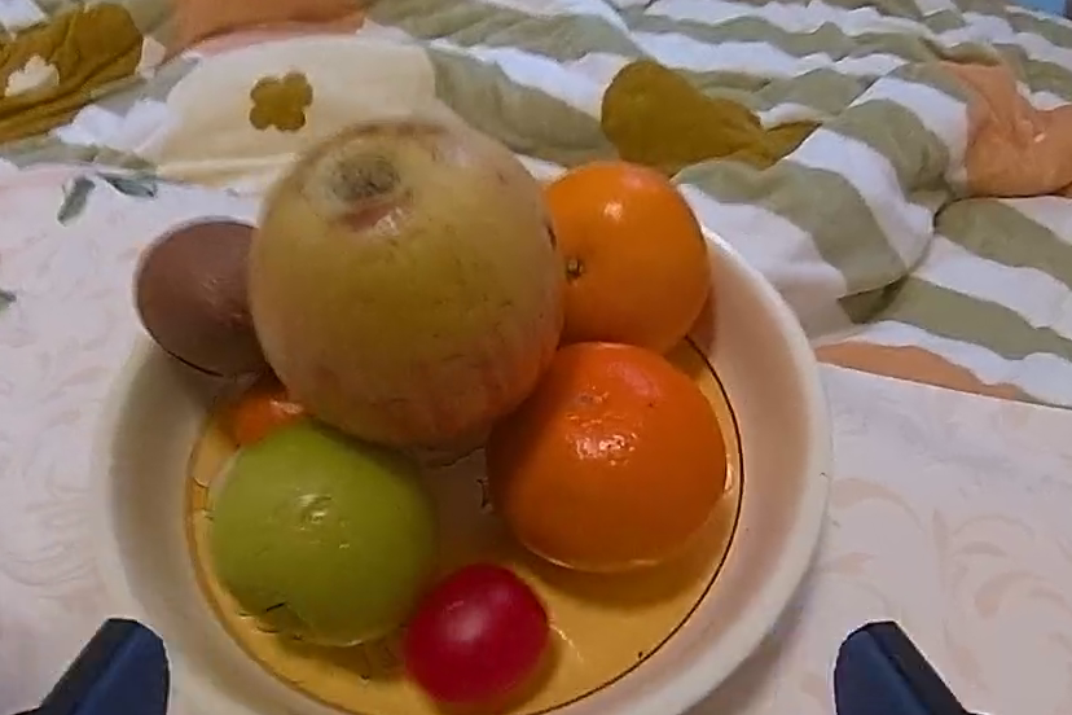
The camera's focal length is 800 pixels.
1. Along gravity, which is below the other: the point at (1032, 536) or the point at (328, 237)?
point at (1032, 536)
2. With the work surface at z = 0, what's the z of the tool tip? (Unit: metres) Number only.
0.07
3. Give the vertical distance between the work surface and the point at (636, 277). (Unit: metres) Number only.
0.05
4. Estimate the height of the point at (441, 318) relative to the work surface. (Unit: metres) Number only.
0.09
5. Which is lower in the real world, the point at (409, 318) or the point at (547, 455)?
point at (547, 455)
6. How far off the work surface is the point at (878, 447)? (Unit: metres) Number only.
0.00
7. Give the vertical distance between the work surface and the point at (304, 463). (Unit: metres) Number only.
0.06
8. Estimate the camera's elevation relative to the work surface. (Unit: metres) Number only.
0.19
